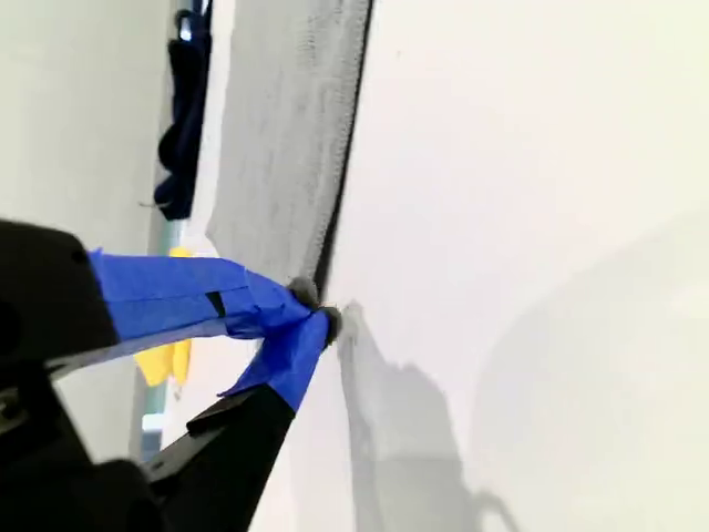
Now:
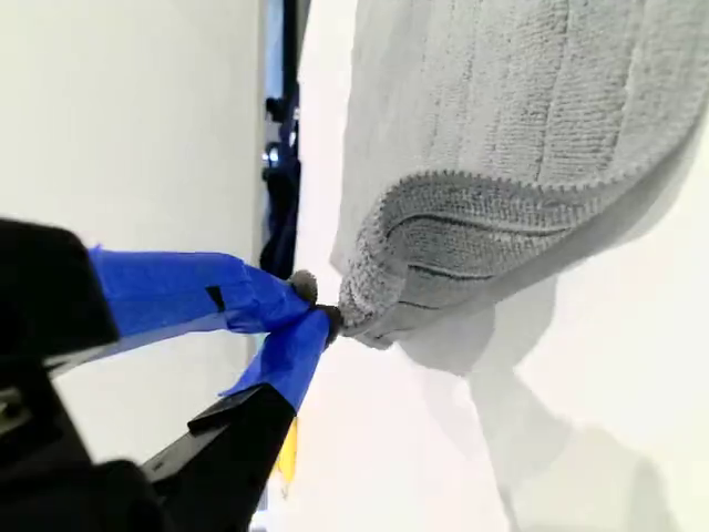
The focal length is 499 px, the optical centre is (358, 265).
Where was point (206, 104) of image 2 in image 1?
out of view
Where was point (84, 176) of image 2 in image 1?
out of view
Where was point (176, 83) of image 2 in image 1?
out of view
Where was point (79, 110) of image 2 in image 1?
out of view
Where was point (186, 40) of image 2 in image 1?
out of view
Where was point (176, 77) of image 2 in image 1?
out of view
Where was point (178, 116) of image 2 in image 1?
out of view
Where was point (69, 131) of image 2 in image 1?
out of view
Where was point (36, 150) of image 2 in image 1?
out of view
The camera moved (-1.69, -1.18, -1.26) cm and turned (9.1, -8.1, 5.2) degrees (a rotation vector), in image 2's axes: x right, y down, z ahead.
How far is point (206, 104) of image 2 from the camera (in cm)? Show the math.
Same point in image 1: out of view, so can't triangulate
Depth by eye: about 64.4 cm
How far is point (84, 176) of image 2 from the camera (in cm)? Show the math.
Same point in image 1: out of view, so can't triangulate
Depth by eye: about 59.5 cm
